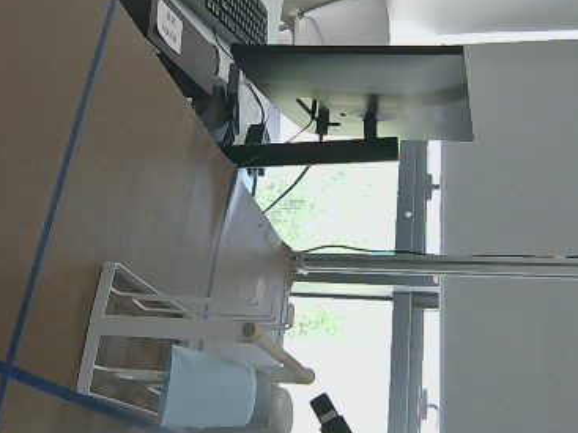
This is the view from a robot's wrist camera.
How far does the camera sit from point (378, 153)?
The z-distance from the camera to point (378, 153) is 119.8 cm.
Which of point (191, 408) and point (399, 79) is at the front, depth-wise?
Point (191, 408) and point (399, 79) differ in depth, and the closer of them is point (191, 408).
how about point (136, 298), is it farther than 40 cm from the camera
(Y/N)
Y
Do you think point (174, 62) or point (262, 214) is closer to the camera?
For point (174, 62) versus point (262, 214), closer to the camera is point (174, 62).
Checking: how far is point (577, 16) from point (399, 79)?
Measured point to point, point (577, 16) and point (399, 79) are 185.0 cm apart.
